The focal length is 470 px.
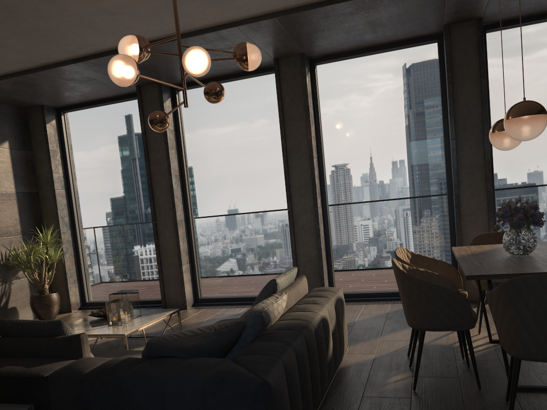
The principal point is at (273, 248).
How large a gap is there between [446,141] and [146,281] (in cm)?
444

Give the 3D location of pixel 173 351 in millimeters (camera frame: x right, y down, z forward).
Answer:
(-480, 493, 2261)

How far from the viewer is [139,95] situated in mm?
6212

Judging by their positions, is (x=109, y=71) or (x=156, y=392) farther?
(x=109, y=71)

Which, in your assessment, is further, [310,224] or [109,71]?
[310,224]

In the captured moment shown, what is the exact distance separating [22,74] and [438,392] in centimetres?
537

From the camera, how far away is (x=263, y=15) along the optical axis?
442cm

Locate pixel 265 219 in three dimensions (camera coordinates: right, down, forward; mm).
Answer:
(-102, -382, 6186)

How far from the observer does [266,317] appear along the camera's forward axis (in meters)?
2.51

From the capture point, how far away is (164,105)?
6.14 metres

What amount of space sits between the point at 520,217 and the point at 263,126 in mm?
3683

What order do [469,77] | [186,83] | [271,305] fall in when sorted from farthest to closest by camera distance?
[186,83], [469,77], [271,305]

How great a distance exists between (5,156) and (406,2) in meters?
5.39

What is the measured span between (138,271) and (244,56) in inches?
167

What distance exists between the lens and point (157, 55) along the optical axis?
5.10 m

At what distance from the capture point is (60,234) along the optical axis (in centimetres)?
685

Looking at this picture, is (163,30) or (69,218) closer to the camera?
(163,30)

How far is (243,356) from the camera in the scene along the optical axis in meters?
2.21

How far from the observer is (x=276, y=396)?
77.8 inches

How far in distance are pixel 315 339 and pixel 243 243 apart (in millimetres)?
3719

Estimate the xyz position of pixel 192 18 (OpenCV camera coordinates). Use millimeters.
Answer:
(-750, -2118, 4344)

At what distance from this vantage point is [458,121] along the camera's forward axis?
5111 mm

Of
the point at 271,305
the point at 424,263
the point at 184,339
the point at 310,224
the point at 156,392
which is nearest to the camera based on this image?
the point at 156,392
